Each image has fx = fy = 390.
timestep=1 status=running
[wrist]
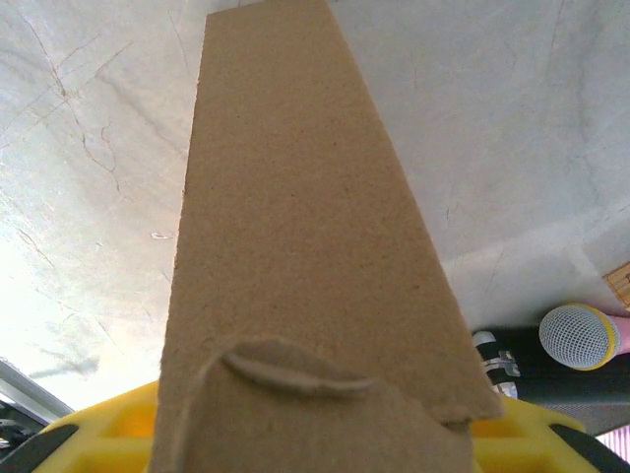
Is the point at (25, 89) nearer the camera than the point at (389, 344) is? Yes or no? no
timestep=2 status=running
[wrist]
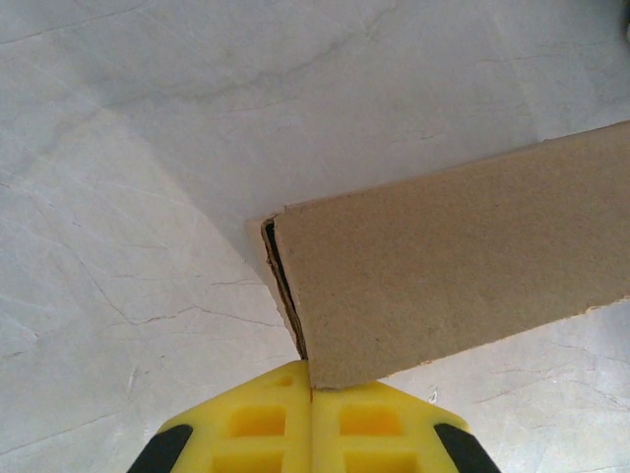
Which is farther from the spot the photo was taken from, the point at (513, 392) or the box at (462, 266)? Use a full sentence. Ranking the point at (513, 392) and the box at (462, 266) by depth, the farther comes out as the point at (513, 392).
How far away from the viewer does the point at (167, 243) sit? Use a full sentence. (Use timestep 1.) Seen from the camera, the point at (167, 243) lies at a depth of 8.9 inches.
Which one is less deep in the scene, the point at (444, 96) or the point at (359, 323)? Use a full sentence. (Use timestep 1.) Between the point at (444, 96) and the point at (359, 323), the one more in the foreground is the point at (359, 323).
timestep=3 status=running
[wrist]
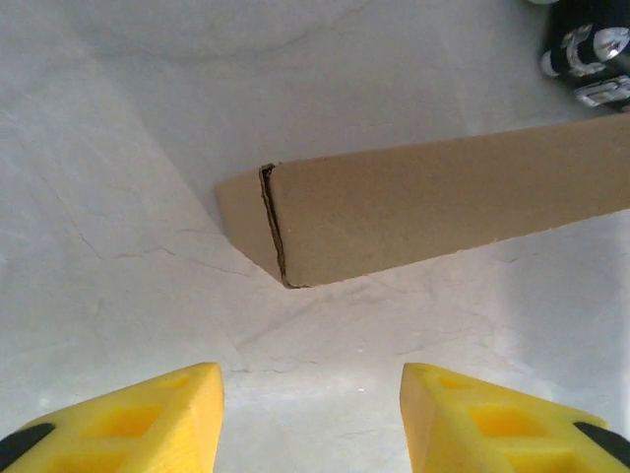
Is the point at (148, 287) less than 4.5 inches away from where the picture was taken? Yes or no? no
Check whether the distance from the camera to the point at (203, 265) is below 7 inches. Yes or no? no
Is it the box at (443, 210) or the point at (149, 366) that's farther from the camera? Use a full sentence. Of the box at (443, 210) and the point at (149, 366), the one farther from the camera is the point at (149, 366).
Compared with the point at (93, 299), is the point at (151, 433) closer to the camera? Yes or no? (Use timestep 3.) yes
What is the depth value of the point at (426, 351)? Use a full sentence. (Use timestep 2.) The point at (426, 351) appears at a camera distance of 2.9 inches.
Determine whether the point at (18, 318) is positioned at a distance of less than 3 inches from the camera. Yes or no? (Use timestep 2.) no
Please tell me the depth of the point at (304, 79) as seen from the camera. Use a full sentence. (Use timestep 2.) The distance between the lens and the point at (304, 79) is 8.8 inches.
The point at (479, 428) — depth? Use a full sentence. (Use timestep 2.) In camera coordinates, the point at (479, 428) has a depth of 10.2 inches.
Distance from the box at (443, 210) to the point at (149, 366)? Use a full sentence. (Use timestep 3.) The point at (149, 366) and the box at (443, 210) sit about 8.3 inches from each other.
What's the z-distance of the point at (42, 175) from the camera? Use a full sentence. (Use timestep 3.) Seen from the camera, the point at (42, 175) lies at a depth of 8.7 inches.
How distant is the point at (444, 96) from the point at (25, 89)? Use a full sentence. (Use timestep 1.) distance from the point at (25, 89) to the point at (444, 96) is roughly 6.8 inches
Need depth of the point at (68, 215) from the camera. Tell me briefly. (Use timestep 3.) The depth of the point at (68, 215) is 8.9 inches.
